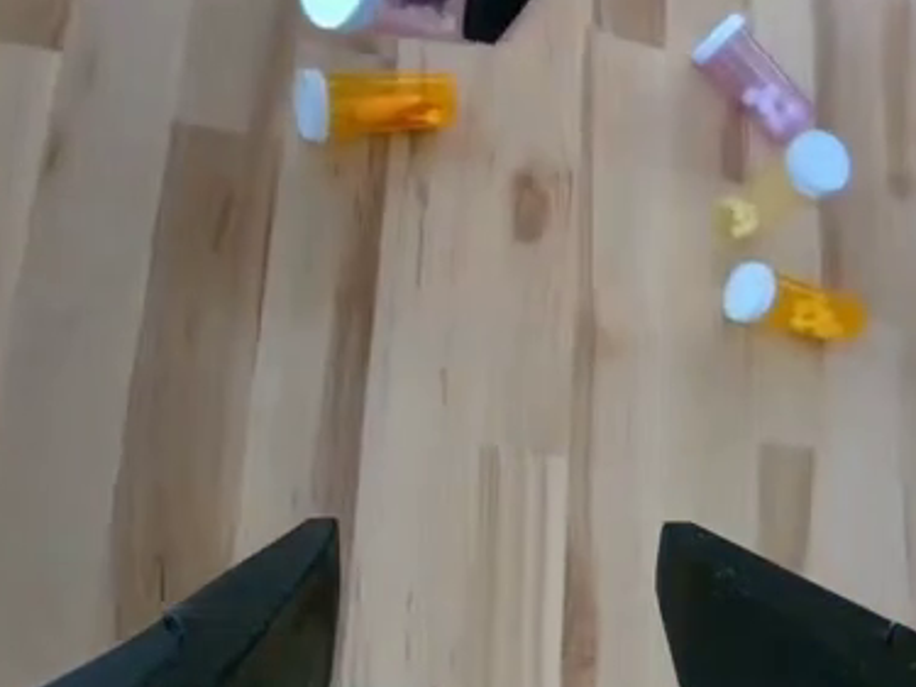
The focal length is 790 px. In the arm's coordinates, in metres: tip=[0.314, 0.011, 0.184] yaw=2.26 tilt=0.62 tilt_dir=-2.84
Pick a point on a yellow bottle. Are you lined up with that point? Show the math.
Yellow bottle: at (357, 101)
Going straight down, the gripper lands at: (330, 587)
Error right in the picture ≈ 0.001 m
Error up in the picture ≈ 0.190 m
Picture right, in the arm's axes = (cos(yaw), sin(yaw)) = (cos(2.26), sin(2.26)) = (-0.636, 0.772)
Picture up, in the arm's axes = (-sin(yaw), cos(yaw)) = (-0.772, -0.636)
Move = error right × picture right + error up × picture up = 0.001 × (-0.636, 0.772) + 0.190 × (-0.772, -0.636) = (-0.147, -0.120) m
Goal = tip + move = (0.314, 0.011) + (-0.147, -0.120) = (0.167, -0.109) m
Distance to move = √((-0.147)² + (-0.120)²) = 0.190 m
Lined up (within 0.02 m)? 0.190 ≥ 0.02, so no
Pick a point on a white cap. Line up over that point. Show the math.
White cap: at (814, 155)
Going straight down, the gripper lands at: (330, 587)
Error right in the picture ≈ 0.186 m
Error up in the picture ≈ 0.173 m
Picture right, in the arm's axes = (cos(yaw), sin(yaw)) = (cos(2.26), sin(2.26)) = (-0.636, 0.772)
Picture up, in the arm's axes = (-sin(yaw), cos(yaw)) = (-0.772, -0.636)
Move = error right × picture right + error up × picture up = 0.186 × (-0.636, 0.772) + 0.173 × (-0.772, -0.636) = (-0.252, 0.034) m
Goal = tip + move = (0.314, 0.011) + (-0.252, 0.034) = (0.062, 0.045) m
Distance to move = √((-0.252)² + 0.034²) = 0.254 m
Already lined up (within 0.02 m)? 0.254 ≥ 0.02, so no
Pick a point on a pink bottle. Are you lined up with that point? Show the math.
Pink bottle: at (734, 59)
Going straight down, the gripper lands at: (330, 587)
Error right in the picture ≈ 0.185 m
Error up in the picture ≈ 0.251 m
Picture right, in the arm's axes = (cos(yaw), sin(yaw)) = (cos(2.26), sin(2.26)) = (-0.636, 0.772)
Picture up, in the arm's axes = (-sin(yaw), cos(yaw)) = (-0.772, -0.636)
Move = error right × picture right + error up × picture up = 0.185 × (-0.636, 0.772) + 0.251 × (-0.772, -0.636) = (-0.311, -0.017) m
Goal = tip + move = (0.314, 0.011) + (-0.311, -0.017) = (0.003, -0.006) m
Distance to move = √((-0.311)² + (-0.017)²) = 0.311 m
Lined up (within 0.02 m)? 0.311 ≥ 0.02, so no
